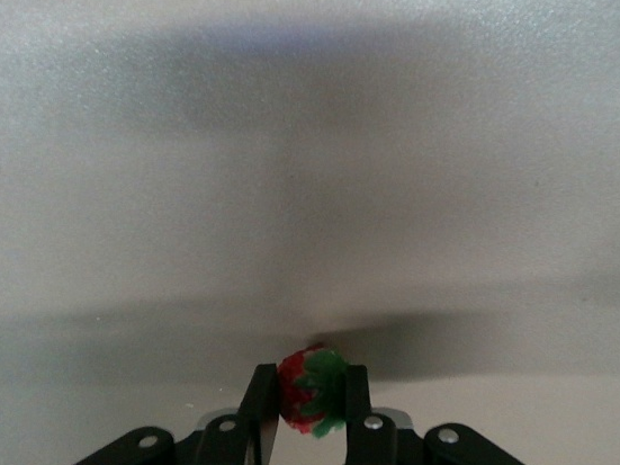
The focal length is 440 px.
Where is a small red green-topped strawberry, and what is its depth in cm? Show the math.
Pixel: (311, 375)
Edges: (308, 433), (314, 344)
Span in the image = sqrt((314 - 308)^2 + (433 - 344)^2) = 89 px
Real span ≈ 3.0 cm
Distance = focal length * real span / span in the image = 440 * 3.0 / 89 = 14.8 cm
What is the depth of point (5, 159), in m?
0.151
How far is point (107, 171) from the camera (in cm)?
14.8
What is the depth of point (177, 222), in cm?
15.3
